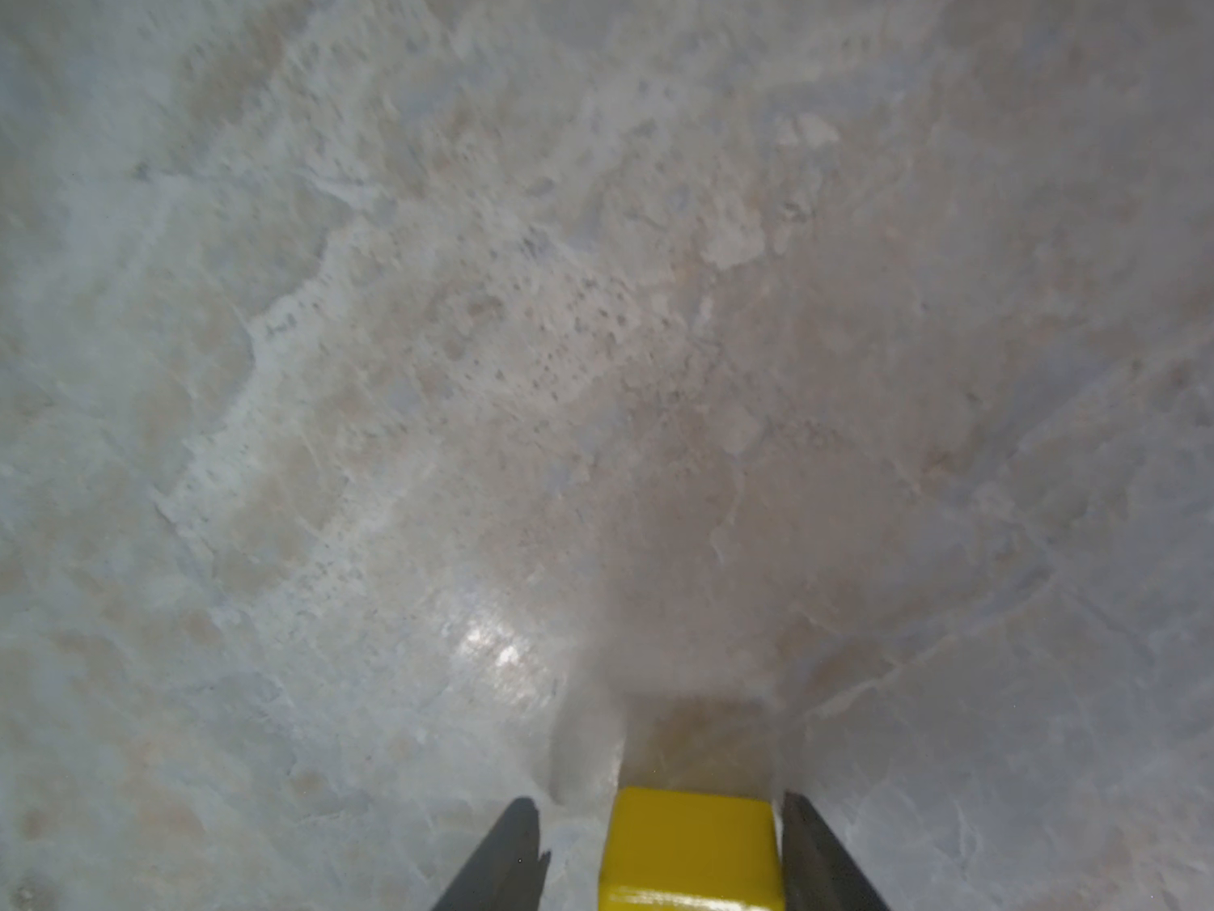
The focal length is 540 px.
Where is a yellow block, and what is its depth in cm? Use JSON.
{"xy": [688, 870], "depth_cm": 8.4}
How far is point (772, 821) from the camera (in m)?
0.091
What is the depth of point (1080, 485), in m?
0.080
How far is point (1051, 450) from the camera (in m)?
0.080
